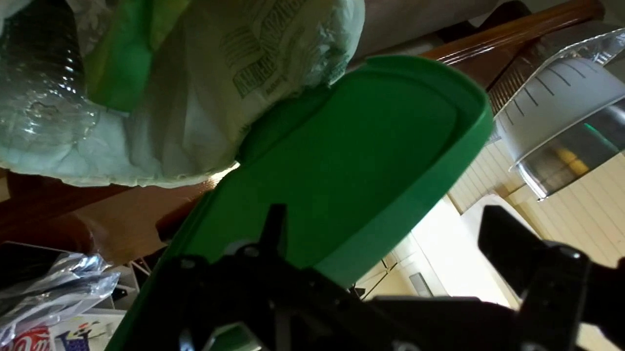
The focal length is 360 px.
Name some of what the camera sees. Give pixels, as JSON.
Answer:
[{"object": "lid", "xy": [351, 161]}]

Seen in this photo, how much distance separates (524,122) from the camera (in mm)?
670

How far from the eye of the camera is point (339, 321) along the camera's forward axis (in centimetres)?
7.8

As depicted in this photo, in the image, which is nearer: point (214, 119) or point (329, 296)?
point (329, 296)

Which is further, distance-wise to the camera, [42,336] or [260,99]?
[42,336]

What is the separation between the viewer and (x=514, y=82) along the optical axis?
0.67m

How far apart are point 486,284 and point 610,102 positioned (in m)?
2.55

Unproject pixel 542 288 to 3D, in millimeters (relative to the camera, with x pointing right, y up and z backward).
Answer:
(57, -28, -90)

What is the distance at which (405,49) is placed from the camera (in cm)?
76.0

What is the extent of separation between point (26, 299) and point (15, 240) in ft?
0.23

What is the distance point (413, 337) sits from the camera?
0.236 feet

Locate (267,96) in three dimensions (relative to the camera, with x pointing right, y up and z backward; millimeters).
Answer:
(-40, 66, -295)

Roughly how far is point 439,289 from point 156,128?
12.487ft

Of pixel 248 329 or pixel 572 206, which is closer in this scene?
pixel 248 329

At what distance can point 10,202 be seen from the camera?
1.368ft

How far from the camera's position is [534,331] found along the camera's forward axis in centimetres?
7.3

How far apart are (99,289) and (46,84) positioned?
1.350 feet

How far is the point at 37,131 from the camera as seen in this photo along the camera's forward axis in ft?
0.82
